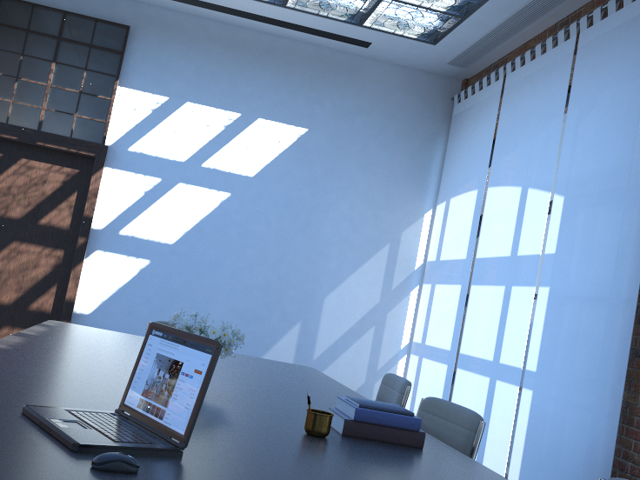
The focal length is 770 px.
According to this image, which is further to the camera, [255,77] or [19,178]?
[255,77]

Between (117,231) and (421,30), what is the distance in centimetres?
361

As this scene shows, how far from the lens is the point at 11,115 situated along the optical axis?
24.9ft

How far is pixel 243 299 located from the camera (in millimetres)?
8022

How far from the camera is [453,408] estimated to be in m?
3.36

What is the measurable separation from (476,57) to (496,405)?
11.7ft

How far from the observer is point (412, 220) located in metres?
8.45

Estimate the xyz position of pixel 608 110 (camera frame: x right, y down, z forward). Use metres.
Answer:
(1.97, -0.89, 5.40)

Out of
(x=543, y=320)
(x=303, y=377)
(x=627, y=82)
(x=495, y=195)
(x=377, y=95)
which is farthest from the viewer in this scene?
(x=377, y=95)

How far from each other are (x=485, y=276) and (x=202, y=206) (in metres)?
2.99

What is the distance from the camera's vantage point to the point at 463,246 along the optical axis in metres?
7.43

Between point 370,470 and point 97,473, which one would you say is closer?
point 97,473

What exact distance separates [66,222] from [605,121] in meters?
5.15

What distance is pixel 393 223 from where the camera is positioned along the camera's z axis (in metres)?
8.40

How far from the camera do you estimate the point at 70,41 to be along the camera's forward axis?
304 inches

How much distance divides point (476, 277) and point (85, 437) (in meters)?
5.62

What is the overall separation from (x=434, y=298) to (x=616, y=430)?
3.41m

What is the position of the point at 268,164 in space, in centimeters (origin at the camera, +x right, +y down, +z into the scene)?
(-55, -80, 815)

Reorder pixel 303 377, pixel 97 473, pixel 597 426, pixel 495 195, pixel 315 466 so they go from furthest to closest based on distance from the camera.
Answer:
pixel 495 195 > pixel 597 426 > pixel 303 377 > pixel 315 466 > pixel 97 473

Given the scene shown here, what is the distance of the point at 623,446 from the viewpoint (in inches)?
182

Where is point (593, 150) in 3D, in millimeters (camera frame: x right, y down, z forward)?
(1904, -628, 5481)

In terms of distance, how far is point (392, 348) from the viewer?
8329 millimetres

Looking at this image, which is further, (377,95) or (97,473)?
(377,95)
